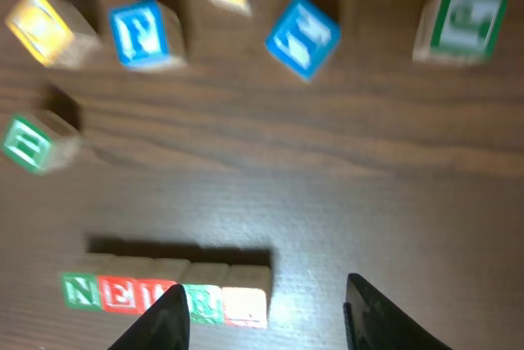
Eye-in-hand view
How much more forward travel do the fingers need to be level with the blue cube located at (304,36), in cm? Roughly 11.9 cm.
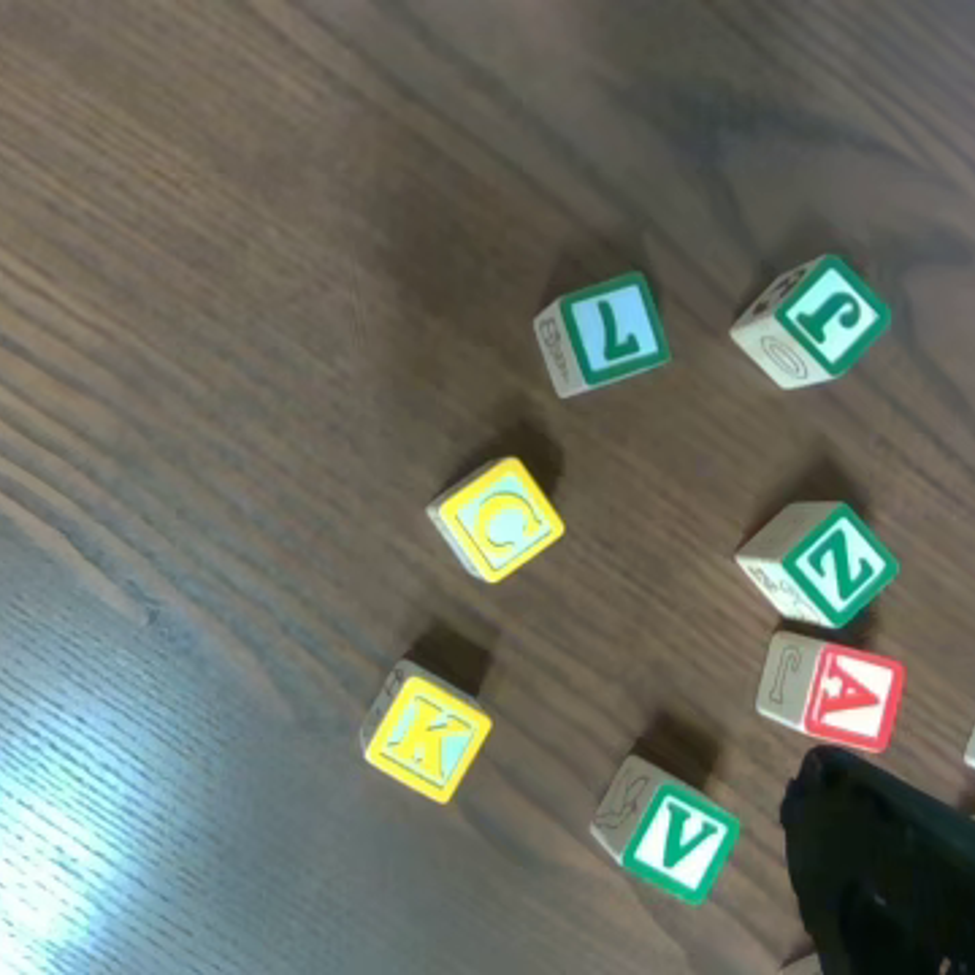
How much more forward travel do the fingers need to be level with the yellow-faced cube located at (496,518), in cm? Roughly 17.2 cm.
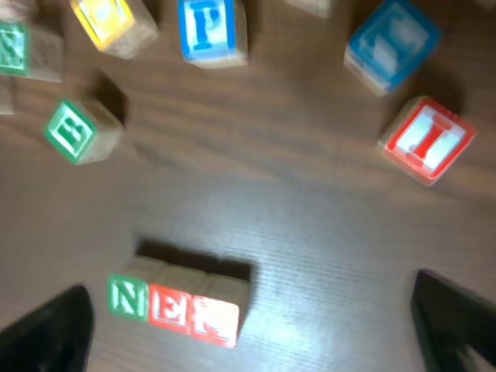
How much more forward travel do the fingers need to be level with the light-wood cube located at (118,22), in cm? Roughly 13.4 cm.
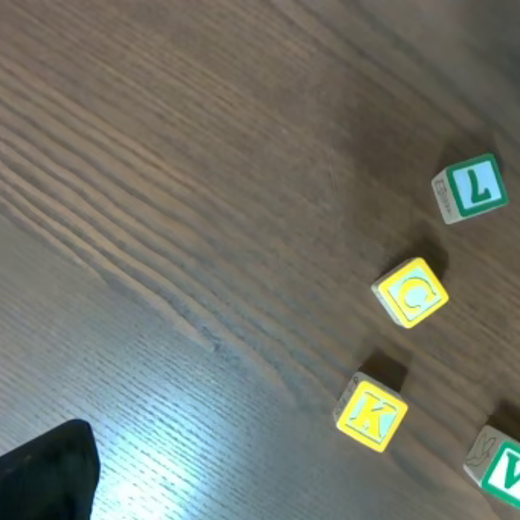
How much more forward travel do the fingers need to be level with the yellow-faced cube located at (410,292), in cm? Roughly 17.2 cm.
